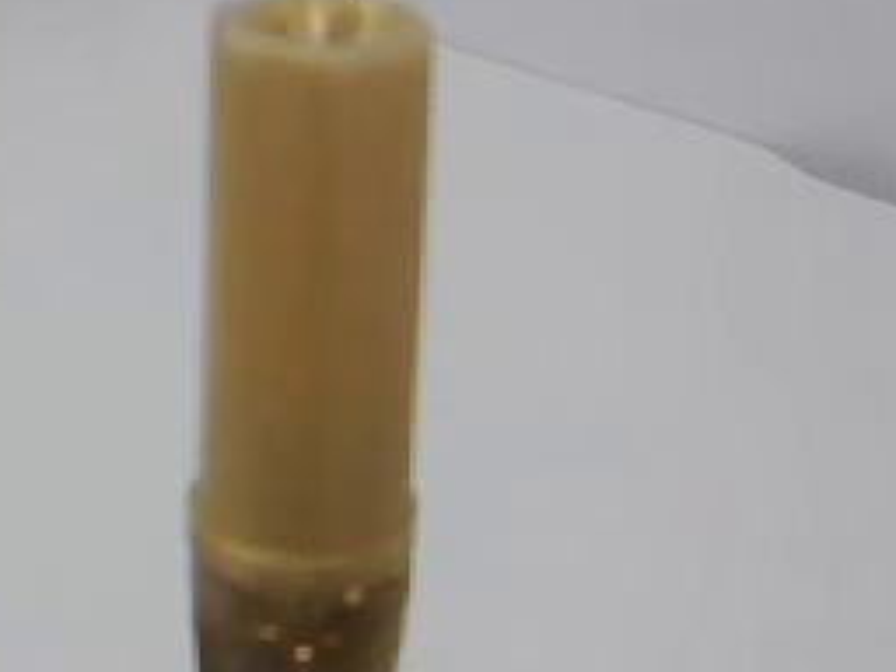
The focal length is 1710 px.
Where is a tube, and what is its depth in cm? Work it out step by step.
Position in the image: (306, 341)
Edge pixels: (198, 651), (397, 659)
Size in the image = √((397 - 198)² + (659 - 651)²) = 199 px
Physical size ≈ 1.2 cm
Distance = focal length · physical size / size in the image = 1710 · 1.2 / 199 = 10.3 cm
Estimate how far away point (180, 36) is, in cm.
86.0
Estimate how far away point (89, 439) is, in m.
0.516
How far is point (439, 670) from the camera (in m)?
0.435
